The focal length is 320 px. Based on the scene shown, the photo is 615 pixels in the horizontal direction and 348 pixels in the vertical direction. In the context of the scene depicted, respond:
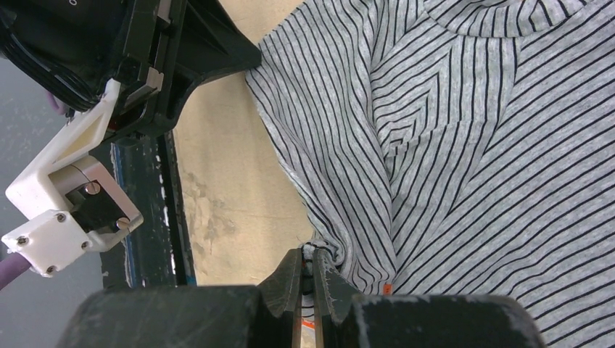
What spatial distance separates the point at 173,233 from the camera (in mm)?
300

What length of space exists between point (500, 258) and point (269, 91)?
196mm

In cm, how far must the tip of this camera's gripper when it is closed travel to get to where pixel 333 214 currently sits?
4.6

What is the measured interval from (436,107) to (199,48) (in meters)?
0.152

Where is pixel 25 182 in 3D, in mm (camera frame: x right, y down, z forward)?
(-118, 2, 128)

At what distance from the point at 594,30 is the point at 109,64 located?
0.231m

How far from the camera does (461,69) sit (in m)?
0.180

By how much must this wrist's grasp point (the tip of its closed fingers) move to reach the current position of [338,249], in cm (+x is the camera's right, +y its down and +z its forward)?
(1.6, 0.4, 2.9)

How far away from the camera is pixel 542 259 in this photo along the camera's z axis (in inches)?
6.56

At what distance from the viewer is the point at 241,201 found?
0.262 meters

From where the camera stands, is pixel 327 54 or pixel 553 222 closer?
pixel 553 222

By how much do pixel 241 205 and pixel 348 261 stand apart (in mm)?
119

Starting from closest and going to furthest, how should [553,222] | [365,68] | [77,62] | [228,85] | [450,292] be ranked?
1. [77,62]
2. [553,222]
3. [450,292]
4. [365,68]
5. [228,85]

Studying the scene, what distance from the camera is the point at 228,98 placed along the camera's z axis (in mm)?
270

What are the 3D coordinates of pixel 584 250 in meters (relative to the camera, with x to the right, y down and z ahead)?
(0.136, 0.036, 0.156)

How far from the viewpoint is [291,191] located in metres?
0.240

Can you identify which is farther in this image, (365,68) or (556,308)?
(365,68)

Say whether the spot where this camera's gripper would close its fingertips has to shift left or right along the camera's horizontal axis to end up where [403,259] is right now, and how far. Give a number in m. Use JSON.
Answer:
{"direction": "right", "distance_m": 0.058}

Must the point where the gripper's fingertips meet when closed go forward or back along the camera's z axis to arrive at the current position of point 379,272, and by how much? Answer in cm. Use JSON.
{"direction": "forward", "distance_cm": 4.4}

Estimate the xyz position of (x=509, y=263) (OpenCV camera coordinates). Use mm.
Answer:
(110, 48, 174)

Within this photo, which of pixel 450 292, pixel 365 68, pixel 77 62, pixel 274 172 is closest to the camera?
pixel 77 62

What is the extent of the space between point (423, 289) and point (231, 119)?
19.6 centimetres

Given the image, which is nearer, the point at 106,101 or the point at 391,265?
the point at 106,101

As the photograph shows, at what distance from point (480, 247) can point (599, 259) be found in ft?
0.170

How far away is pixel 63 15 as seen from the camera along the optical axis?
0.132 meters

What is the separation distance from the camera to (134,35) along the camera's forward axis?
0.139m

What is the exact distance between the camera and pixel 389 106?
0.204m
